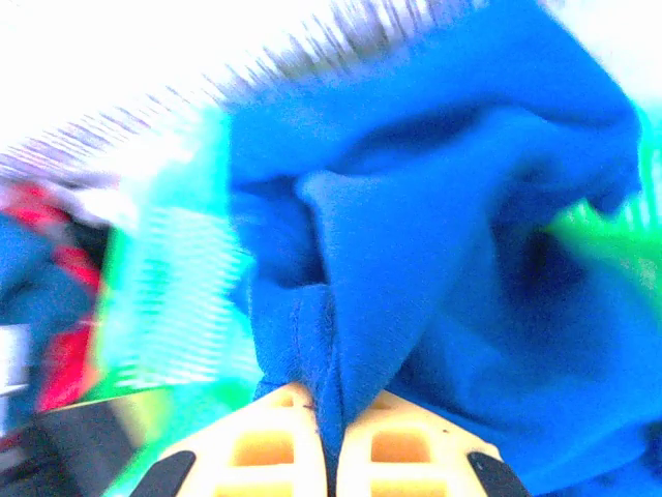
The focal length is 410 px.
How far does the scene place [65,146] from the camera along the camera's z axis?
427 mm

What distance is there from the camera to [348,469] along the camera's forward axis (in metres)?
0.059

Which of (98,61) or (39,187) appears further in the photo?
(39,187)

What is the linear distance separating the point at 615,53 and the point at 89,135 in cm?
45.7

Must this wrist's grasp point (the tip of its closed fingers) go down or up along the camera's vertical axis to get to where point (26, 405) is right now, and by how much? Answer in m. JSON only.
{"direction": "down", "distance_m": 0.103}

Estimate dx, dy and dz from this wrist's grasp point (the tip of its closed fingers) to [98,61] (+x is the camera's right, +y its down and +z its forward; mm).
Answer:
(-180, -183, 218)

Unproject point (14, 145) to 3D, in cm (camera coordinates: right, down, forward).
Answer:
(-33.2, -11.3, 42.3)

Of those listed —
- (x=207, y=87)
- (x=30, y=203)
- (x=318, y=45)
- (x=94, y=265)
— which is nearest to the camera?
(x=318, y=45)

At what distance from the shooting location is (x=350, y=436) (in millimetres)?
68

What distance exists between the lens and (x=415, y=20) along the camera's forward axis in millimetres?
278

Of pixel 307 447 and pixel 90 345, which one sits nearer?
pixel 307 447

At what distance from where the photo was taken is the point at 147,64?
1.035 feet

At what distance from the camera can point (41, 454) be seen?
0.781 ft

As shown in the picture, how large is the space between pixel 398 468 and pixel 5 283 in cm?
40.8

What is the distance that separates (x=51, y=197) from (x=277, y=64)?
0.344 metres

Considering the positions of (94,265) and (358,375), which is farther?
(94,265)

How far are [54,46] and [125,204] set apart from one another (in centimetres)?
16.4

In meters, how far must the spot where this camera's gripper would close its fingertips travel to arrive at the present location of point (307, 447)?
0.029

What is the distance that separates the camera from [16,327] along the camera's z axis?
344 millimetres

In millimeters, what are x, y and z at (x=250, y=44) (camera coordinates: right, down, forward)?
(-59, -154, 298)

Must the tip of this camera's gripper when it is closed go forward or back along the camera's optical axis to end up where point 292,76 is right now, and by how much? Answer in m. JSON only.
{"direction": "forward", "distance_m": 0.236}

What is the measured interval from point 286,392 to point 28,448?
0.784 feet

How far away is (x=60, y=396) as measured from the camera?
0.382m

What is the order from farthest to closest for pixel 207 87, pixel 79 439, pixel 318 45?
pixel 207 87 → pixel 318 45 → pixel 79 439

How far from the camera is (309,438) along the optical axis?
0.068 metres

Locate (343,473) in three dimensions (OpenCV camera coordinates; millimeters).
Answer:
(2, 32, 58)

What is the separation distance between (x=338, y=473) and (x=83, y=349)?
404 mm
